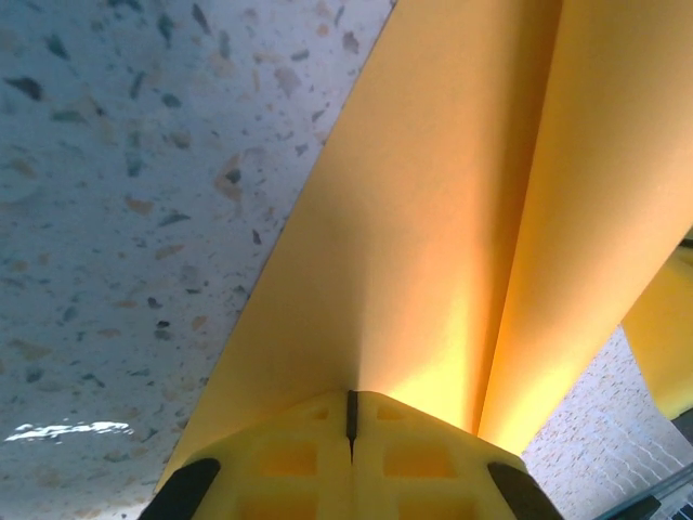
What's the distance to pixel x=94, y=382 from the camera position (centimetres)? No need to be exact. 6 centimetres
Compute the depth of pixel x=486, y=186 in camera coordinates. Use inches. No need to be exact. 3 inches
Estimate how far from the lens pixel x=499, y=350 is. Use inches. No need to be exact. 4 inches
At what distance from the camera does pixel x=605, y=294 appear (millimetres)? 87 millimetres
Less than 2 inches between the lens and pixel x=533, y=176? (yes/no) No
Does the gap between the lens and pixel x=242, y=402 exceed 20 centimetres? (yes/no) No
